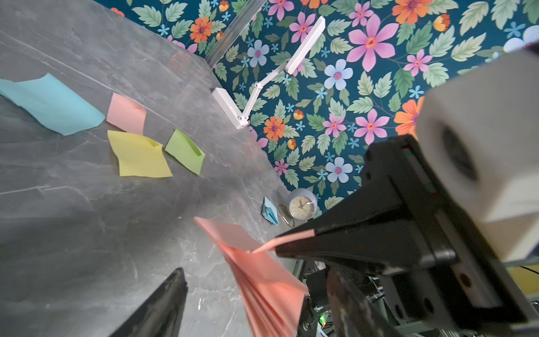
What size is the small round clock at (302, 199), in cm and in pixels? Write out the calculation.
Physical size ≈ 8.6 cm
Endpoints: (298, 219), (305, 188)
Size in pixels = sqrt((305 - 298)^2 + (219 - 188)^2) = 32 px
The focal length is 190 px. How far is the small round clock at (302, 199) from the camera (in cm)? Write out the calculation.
Depth = focal length * physical size / size in pixels = 190 * 8.6 / 32 = 51.1 cm
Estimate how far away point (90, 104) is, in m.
0.27
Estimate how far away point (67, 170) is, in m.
0.21
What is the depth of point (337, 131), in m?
0.66
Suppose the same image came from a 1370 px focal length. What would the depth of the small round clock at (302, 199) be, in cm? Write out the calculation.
Depth = focal length * physical size / size in pixels = 1370 * 8.6 / 32 = 368.2 cm
